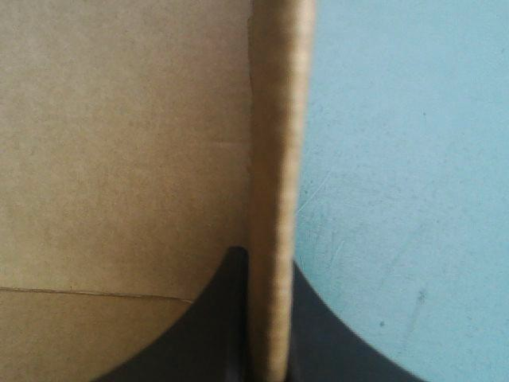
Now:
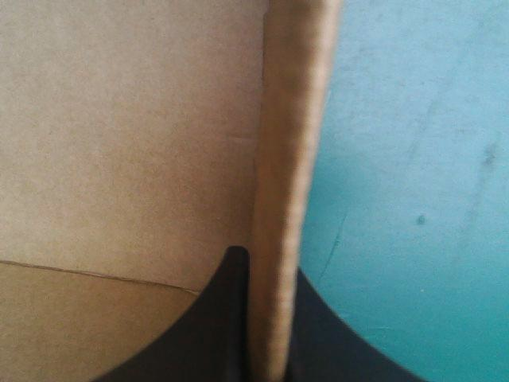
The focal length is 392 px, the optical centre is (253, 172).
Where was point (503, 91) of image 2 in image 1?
[430, 261]
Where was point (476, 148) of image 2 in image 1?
[415, 289]
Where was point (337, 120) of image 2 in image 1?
[344, 257]
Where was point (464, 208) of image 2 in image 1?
[407, 323]
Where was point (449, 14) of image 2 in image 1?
[405, 217]
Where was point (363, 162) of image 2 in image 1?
[354, 283]
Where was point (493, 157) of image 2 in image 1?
[423, 296]
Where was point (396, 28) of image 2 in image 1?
[379, 218]
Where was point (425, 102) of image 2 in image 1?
[390, 258]
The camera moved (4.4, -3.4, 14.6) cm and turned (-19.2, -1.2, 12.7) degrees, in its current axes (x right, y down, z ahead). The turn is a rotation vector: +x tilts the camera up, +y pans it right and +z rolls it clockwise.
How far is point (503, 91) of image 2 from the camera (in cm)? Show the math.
In image 1: (430, 261)
Lens distortion: small
Without the rotation = (430, 261) rotated by (19.2, 1.2, -12.7) degrees = (440, 87)
Parallax in x = 440 − 503 = -63 px
Pixels from centre = 440 − 253 = 187 px
Depth = (focal length × move right − pixels from centre × move ahead) / parallax = (392 × 4.4 − 187 × 14.6) / (-63) = (1724.8 − 2730.2) / (-63) = -1005.4 / (-63) = 16.0 cm
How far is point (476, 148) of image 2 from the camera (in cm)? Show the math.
In image 1: (415, 289)
Lens distortion: small
Without the rotation = (415, 289) rotated by (19.2, 1.2, -12.7) degrees = (427, 118)
Parallax in x = 427 − 476 = -49 px
Pixels from centre = 427 − 253 = 174 px
Depth = (focal length × move right − pixels from centre × move ahead) / parallax = (392 × 4.4 − 174 × 14.6) / (-49) = (1724.8 − 2540.4) / (-49) = -815.6 / (-49) = 16.6 cm
